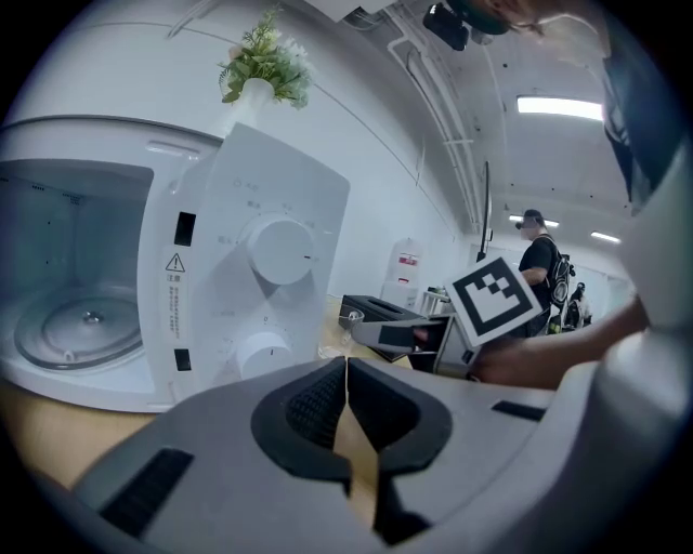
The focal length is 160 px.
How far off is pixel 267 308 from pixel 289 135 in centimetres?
114.4

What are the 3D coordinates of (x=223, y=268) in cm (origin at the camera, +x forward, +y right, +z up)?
(8.2, -7.0, 0.5)

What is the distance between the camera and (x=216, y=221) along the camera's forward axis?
0.242ft

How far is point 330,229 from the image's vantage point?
0.124 metres

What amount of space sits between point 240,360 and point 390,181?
1830mm

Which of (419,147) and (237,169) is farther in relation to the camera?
(419,147)

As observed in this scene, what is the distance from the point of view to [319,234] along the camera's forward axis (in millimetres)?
118

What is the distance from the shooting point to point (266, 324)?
0.105 metres

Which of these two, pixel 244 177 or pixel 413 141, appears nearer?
pixel 244 177

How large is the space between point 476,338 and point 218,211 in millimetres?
193

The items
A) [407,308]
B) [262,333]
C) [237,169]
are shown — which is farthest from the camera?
[407,308]

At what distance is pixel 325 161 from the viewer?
0.986 m

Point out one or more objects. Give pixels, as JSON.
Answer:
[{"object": "glass turntable", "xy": [81, 326]}]

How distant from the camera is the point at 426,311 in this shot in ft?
9.727

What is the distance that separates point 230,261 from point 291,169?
7.0 cm

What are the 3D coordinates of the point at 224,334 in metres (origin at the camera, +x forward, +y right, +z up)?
(0.088, -0.077, -0.037)

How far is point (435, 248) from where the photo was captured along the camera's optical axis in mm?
2679

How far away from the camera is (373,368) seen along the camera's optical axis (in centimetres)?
8.8
